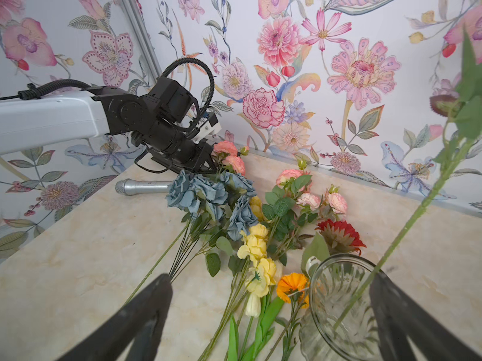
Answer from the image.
Q1. Could you work out how far sideways the hand needs to shift to line up with the red bloom @ (340, 235)?
[A] right 149 millimeters [B] left 149 millimeters
A1. A

Q2. Work out how far the red bloom @ (340, 235) is from the camera's viewpoint.
[A] 436 millimeters [B] 746 millimeters
A2. A

Q3. Looking down the gripper's axis, how far ahead of the tips is the vase @ (350, 342)?
[A] 185 millimeters [B] 54 millimeters [C] 100 millimeters [D] 29 millimeters
A3. B

Q4. Is the vase @ (350, 342) positioned to the left or right of the gripper in this frame?
[A] right [B] left
A4. A

Q5. In the camera on the hand, the vase @ (350, 342) is how much up or down from the gripper center line?
[A] down 157 millimeters [B] up 157 millimeters
A5. A

